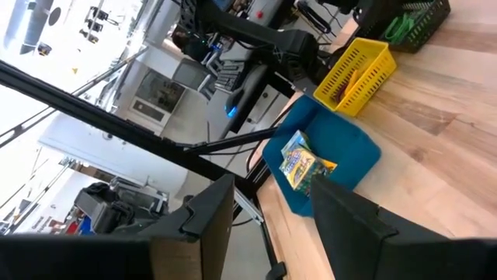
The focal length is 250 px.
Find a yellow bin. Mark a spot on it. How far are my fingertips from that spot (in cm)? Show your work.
Where the fingertips would meet: at (272, 184), depth ≈ 10.9 cm
Yellow bin: at (361, 57), depth ≈ 56.3 cm
Forward = object depth − fingertip depth = 56.3 − 10.9 = 45.4 cm
Right of the fingertips ≈ 24.4 cm
Down from the fingertips ≈ -20.6 cm
Straight-line distance = √(forward² + right² + down²) = √(45.4² + 24.4² + (-20.6)²) = 55.5 cm
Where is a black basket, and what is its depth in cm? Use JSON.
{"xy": [429, 22], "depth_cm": 43.1}
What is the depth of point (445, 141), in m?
0.349
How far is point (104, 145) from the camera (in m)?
3.947
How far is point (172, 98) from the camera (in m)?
4.759
